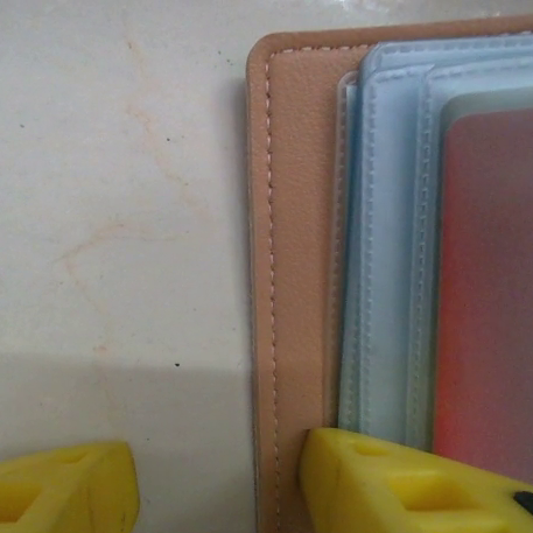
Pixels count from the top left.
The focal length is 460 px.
### I need to know whether the tan card holder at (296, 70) is less than 2.9 centimeters from the hand's fingertips.
nope

